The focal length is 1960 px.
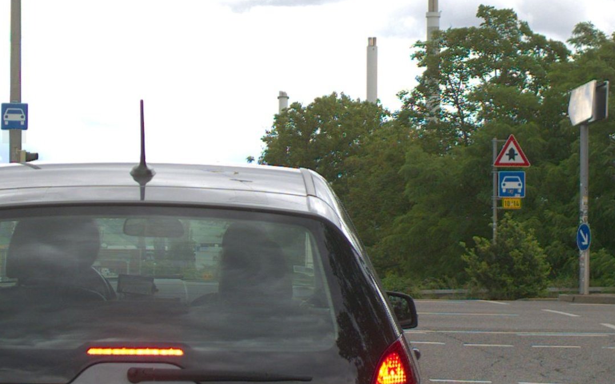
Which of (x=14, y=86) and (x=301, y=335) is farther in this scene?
(x=14, y=86)

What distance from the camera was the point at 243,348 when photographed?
5.13 m

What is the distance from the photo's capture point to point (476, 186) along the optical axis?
6110 centimetres

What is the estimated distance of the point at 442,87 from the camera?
248 feet

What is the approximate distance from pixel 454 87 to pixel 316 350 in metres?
70.6

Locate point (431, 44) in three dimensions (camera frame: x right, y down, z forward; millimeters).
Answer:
(4822, -5702, 76552)

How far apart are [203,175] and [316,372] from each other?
0.77 m

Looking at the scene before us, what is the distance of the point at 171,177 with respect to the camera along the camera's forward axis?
5883 mm

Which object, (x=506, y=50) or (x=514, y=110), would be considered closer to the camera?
(x=514, y=110)

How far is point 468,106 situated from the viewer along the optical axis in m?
75.1

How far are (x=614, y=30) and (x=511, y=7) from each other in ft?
48.4

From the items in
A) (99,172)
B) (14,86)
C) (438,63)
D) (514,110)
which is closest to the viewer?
(99,172)

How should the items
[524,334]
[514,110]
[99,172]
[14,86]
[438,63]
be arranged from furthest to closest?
[438,63] > [514,110] > [14,86] > [524,334] > [99,172]

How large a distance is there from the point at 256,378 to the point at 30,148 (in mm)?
41429

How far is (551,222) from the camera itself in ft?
182

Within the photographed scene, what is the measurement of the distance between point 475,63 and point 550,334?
52256 mm

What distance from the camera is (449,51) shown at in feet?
253

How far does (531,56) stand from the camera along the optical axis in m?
73.8

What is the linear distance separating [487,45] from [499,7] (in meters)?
2.79

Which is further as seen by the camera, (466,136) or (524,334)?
(466,136)

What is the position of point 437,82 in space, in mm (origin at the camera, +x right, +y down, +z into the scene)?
(4911, -4128, 74359)

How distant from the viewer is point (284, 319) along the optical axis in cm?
506

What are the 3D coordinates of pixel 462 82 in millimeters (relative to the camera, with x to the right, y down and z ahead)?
(5810, -4108, 73938)
